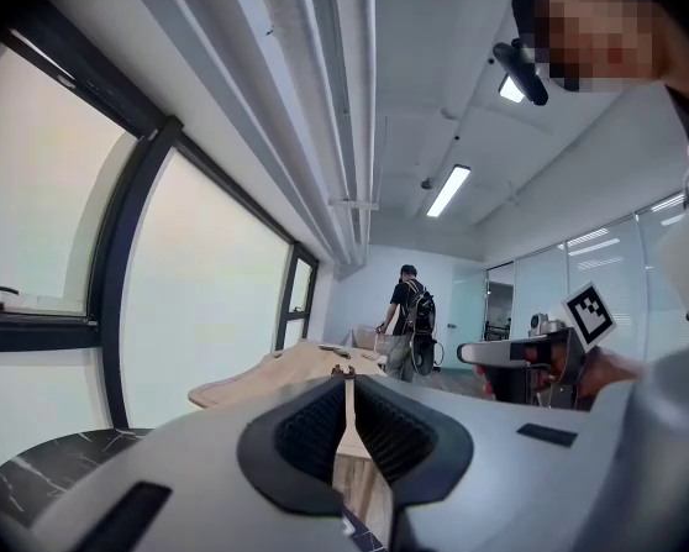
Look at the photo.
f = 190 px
Compare the depth of pixel column 410, row 190 and pixel column 294, row 211. Which is farther?
Pixel column 410, row 190
How far off is pixel column 289, row 241 from whoever took this picture?
1.96 m
How far back from the lens is pixel column 467, row 382?
2.59 m
